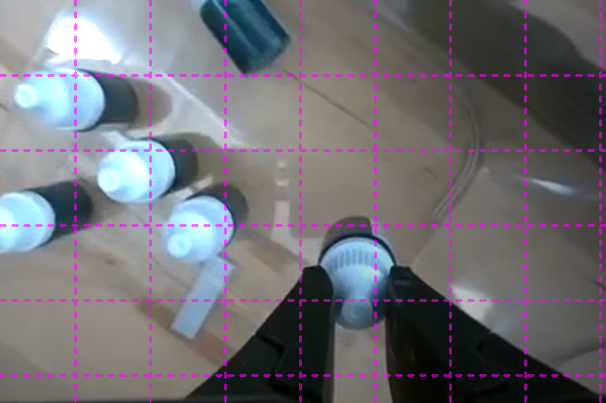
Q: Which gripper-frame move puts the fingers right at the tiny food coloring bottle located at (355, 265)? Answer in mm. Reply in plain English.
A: It needs 1 mm left, 6 mm up and 2 mm back.
